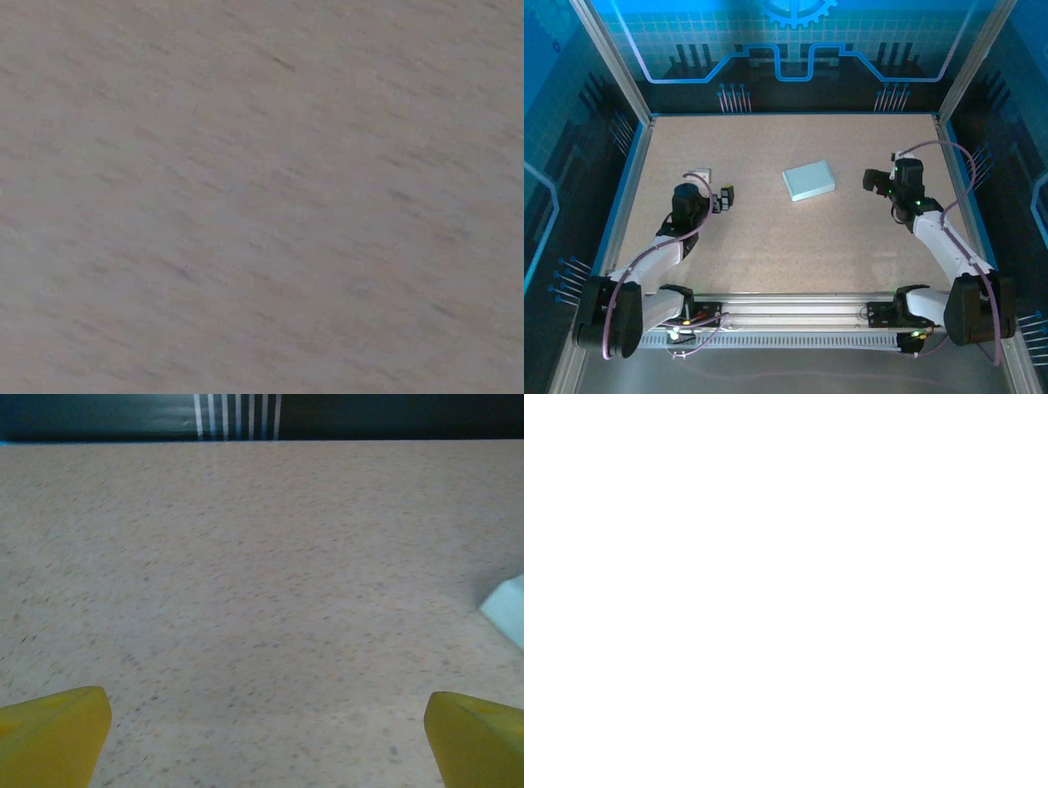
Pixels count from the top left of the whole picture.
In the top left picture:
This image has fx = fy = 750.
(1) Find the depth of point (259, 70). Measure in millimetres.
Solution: 332 mm
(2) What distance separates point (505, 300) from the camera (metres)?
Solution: 0.265 m
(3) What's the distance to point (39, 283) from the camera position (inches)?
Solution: 11.1 in
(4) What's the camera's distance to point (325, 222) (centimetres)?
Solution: 28.8 cm
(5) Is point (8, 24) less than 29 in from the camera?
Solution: Yes
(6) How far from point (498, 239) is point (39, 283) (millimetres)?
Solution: 171 mm
